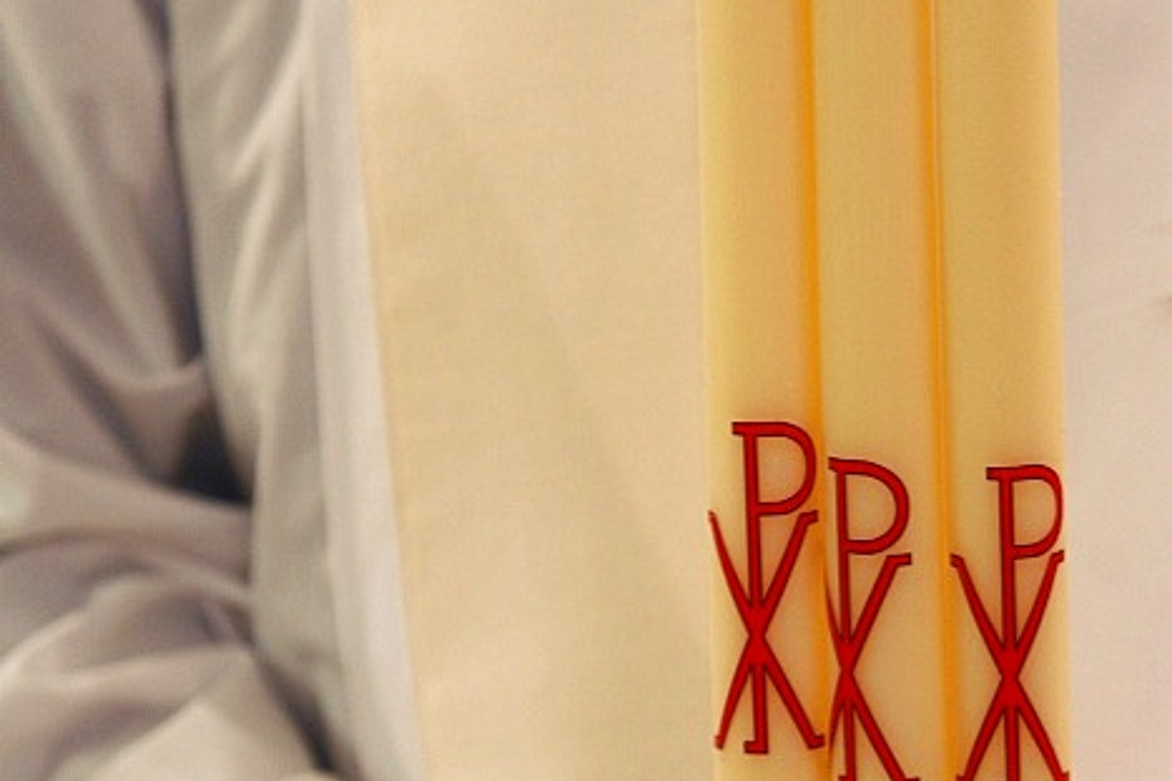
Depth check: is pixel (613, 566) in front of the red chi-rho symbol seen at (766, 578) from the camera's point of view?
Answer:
Nope.
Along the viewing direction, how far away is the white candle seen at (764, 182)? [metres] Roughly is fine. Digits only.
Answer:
0.73
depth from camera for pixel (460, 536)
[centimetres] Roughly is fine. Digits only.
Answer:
98
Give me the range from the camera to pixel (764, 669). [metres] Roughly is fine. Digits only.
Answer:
0.75
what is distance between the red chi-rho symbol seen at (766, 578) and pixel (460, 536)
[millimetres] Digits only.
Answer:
244
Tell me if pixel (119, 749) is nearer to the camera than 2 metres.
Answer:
Yep.
